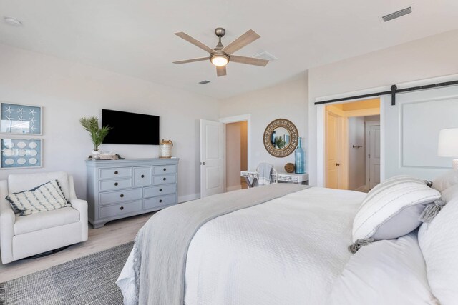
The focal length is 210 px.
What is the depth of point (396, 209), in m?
0.92
